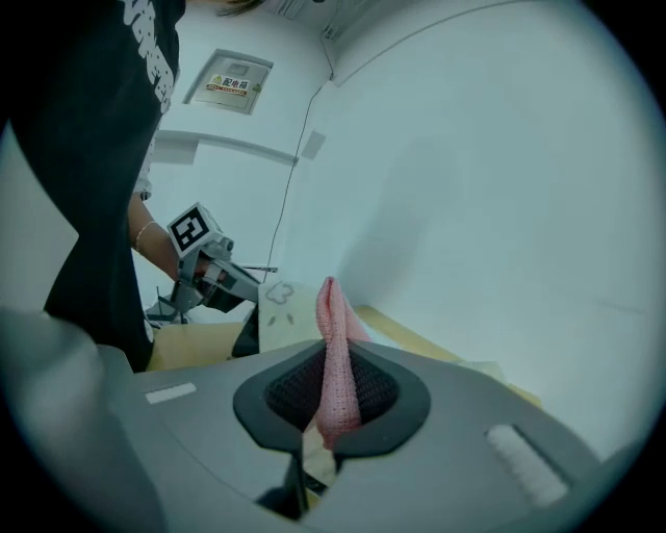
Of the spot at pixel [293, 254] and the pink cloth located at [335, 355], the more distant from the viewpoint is the spot at pixel [293, 254].
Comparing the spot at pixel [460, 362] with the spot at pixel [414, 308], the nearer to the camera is the spot at pixel [460, 362].
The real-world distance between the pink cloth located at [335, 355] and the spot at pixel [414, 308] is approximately 41.9 centimeters.
